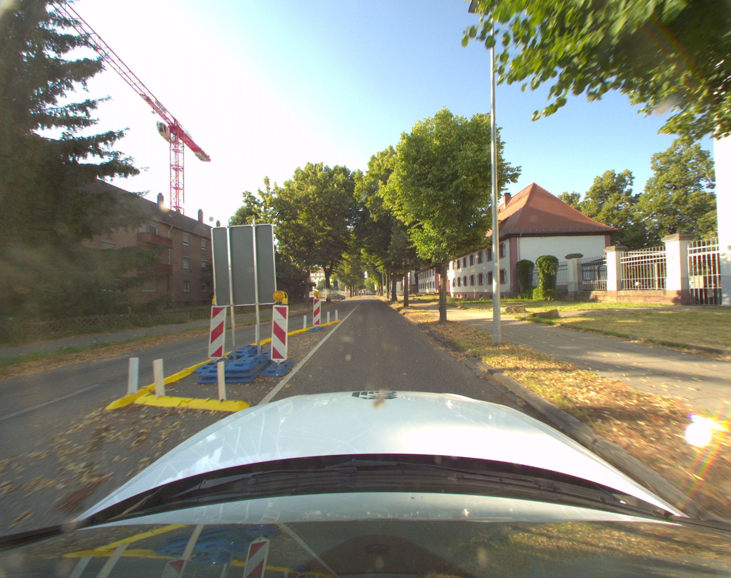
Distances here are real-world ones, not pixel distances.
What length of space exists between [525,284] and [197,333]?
27.6 meters

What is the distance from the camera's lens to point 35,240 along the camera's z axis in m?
10.7

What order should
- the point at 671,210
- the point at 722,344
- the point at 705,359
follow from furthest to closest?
1. the point at 671,210
2. the point at 722,344
3. the point at 705,359

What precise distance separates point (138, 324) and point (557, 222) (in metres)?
36.6

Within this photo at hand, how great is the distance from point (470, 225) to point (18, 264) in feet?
54.3

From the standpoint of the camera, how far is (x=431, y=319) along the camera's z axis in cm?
1290

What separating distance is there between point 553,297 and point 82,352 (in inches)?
1094

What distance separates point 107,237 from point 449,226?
49.8 ft

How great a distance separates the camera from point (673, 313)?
10.8m

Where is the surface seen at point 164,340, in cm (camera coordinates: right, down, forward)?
(-687, 175, 913)

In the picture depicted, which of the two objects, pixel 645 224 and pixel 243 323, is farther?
pixel 645 224

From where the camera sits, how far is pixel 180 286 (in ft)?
104

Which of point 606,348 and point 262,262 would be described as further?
point 606,348

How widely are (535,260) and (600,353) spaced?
2725 centimetres

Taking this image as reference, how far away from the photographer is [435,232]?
37.1ft

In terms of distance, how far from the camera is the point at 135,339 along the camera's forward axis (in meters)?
9.45

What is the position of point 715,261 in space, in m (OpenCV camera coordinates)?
(15.63, -1.17, 12.39)

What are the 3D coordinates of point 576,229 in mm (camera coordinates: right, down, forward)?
(21871, -6111, 29050)

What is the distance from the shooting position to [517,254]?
29281mm

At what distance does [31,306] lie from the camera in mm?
9372

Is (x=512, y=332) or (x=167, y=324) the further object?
(x=167, y=324)

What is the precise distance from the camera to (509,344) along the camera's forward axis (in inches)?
269

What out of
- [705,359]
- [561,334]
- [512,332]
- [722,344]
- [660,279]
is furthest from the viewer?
[660,279]
